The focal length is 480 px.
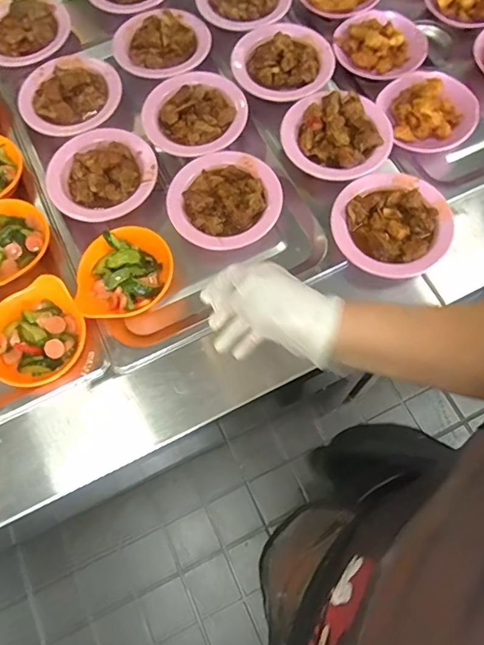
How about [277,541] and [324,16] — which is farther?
[324,16]

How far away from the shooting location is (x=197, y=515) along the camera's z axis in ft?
4.04

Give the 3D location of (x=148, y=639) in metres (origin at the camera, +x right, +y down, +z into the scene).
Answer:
(-0.214, 0.730, 1.132)

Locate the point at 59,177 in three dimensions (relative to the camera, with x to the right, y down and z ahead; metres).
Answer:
(-0.237, -0.189, 0.627)

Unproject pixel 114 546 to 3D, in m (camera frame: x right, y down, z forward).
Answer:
(-0.318, 0.558, 1.219)

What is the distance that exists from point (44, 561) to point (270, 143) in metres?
1.12

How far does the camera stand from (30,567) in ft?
3.92

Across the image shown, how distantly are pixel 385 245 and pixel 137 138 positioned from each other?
1.175 feet

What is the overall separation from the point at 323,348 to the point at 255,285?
7.9 centimetres

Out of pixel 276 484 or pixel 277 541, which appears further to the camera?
pixel 276 484

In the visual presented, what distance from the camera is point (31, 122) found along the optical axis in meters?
0.67

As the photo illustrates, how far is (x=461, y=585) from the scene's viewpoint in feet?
0.61

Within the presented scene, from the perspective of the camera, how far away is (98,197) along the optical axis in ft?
2.06

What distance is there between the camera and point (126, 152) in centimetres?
64.8

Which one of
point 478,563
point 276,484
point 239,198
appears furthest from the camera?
point 276,484

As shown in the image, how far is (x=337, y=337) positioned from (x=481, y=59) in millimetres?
533

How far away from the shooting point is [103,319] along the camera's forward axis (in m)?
0.58

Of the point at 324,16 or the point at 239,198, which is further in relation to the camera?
the point at 324,16

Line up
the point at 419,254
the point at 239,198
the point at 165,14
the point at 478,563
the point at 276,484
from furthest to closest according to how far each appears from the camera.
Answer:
the point at 276,484
the point at 165,14
the point at 239,198
the point at 419,254
the point at 478,563

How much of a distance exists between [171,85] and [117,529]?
104.0 centimetres

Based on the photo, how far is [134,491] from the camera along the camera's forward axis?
1255mm

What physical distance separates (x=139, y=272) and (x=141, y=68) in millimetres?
321

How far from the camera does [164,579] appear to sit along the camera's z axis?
1174 mm
